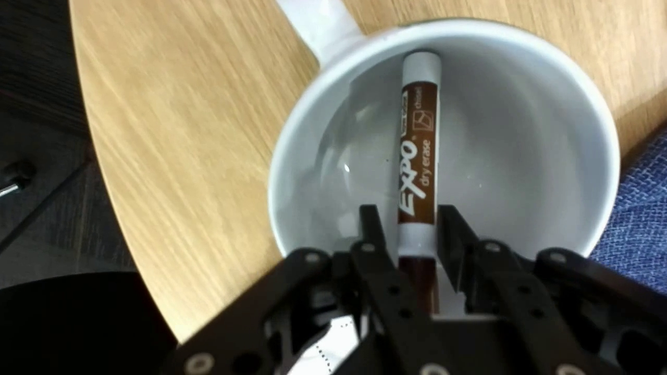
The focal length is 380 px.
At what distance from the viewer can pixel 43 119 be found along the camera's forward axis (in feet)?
3.075

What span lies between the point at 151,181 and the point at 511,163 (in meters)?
0.192

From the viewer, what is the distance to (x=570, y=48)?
0.634 feet

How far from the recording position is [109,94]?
198mm

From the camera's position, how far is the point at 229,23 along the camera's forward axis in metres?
0.186

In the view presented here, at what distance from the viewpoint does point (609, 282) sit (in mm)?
107

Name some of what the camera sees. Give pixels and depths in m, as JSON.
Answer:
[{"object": "white mug", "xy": [526, 151], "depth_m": 0.173}, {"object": "brown marker", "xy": [418, 151], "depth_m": 0.158}, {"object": "round light-wood table", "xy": [182, 130], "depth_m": 0.206}]

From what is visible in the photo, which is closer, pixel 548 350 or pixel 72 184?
pixel 548 350

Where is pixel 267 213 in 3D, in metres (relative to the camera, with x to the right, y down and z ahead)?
(-0.041, 0.015, 0.225)

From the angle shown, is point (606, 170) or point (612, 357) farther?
point (606, 170)

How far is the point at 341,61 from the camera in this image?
10.4cm

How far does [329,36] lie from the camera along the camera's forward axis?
120 mm

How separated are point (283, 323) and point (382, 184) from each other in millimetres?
113

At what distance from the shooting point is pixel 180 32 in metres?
0.187

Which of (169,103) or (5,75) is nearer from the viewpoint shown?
(169,103)

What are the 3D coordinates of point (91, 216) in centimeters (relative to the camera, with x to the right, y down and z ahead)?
(-67.2, 7.6, 104.9)

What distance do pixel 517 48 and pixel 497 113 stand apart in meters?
0.068

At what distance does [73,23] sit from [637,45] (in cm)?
27.9
